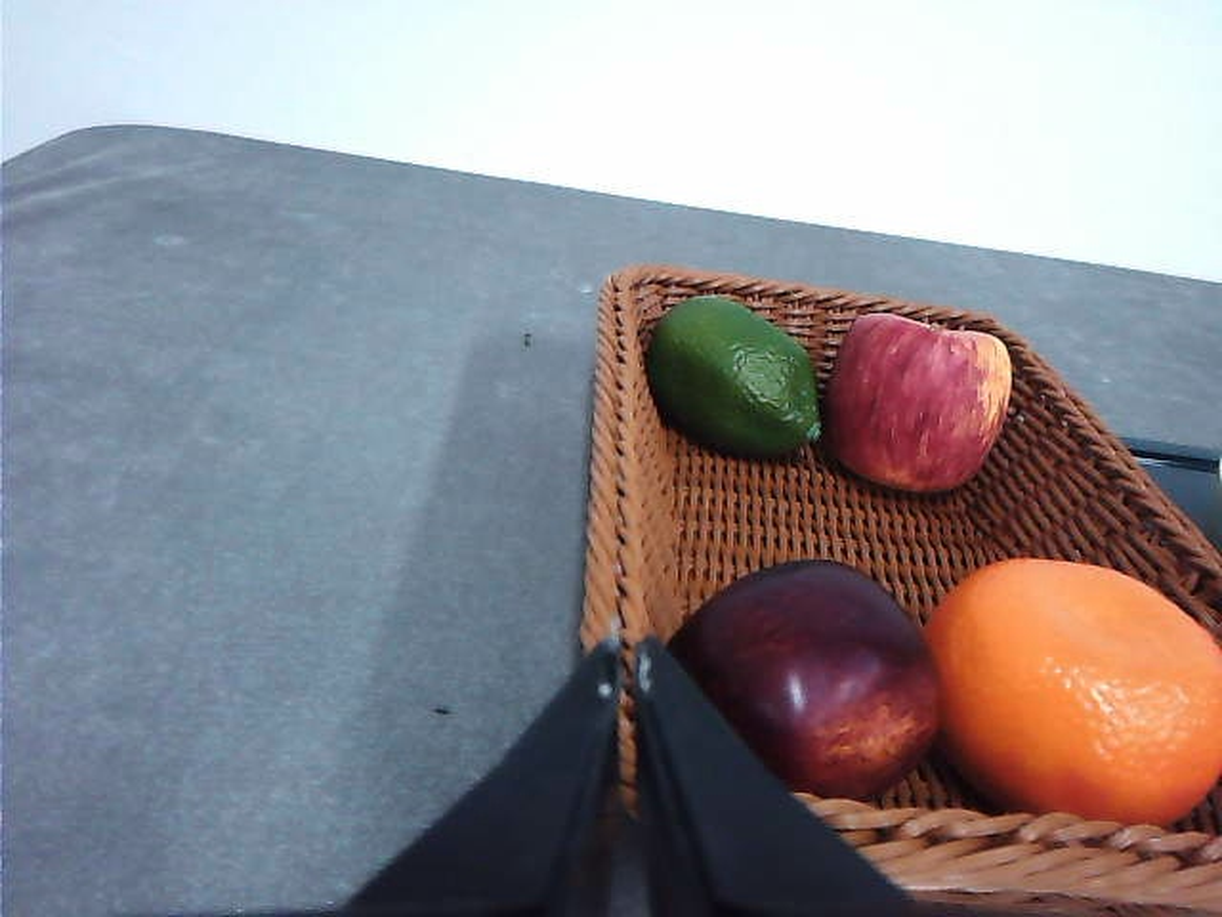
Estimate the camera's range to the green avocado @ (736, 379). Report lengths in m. I'd say 0.347 m.
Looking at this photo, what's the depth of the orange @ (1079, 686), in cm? Approximately 20.8 cm.
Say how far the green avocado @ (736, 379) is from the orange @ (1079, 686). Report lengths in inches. My estimate is 6.9 in.
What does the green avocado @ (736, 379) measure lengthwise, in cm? 8.3 cm, roughly.
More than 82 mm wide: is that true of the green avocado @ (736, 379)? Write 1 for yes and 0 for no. 0
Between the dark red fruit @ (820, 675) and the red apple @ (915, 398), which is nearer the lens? Going with the dark red fruit.
